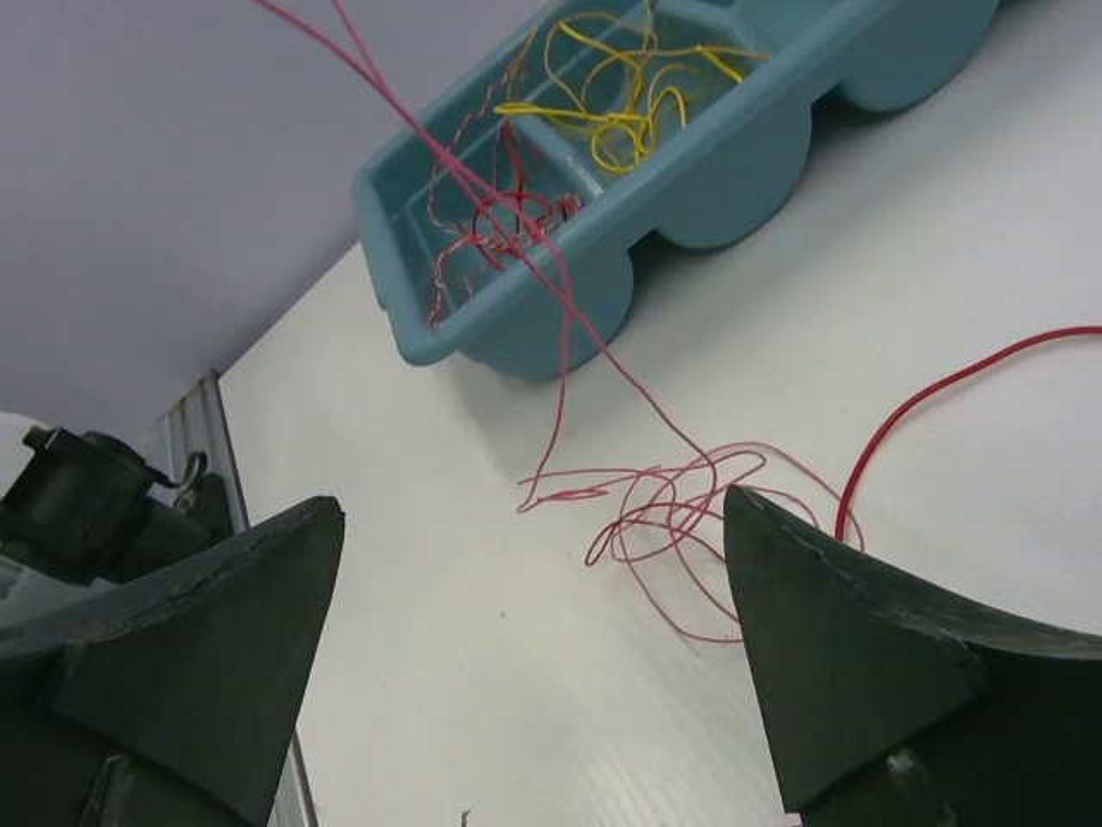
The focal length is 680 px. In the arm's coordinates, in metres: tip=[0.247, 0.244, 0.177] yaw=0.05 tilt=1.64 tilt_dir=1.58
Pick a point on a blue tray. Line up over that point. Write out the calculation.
Blue tray: pixel (717, 176)
Where the gripper would land: (755, 726)
Offset right in the picture: about 0.057 m (measured parallel to the ground, though from here the point appears left of the landing spot)
Offset up in the picture: about 0.231 m
Picture right, in the arm's axes = (cos(yaw), sin(yaw)) = (cos(0.05), sin(0.05)) = (0.999, 0.050)
Picture up, in the arm's axes = (-sin(yaw), cos(yaw)) = (-0.050, 0.999)
Move = offset right * picture right + offset up * picture up = 0.057 * (0.999, 0.050) + 0.231 * (-0.050, 0.999) = (0.045, 0.234) m
Goal = tip + move = (0.247, 0.244) + (0.045, 0.234) = (0.292, 0.478) m
Distance to move = sqrt(0.045^2 + 0.234^2) = 0.238 m
Lined up to begin with (within 0.02 m)? 0.238 >= 0.02, so no
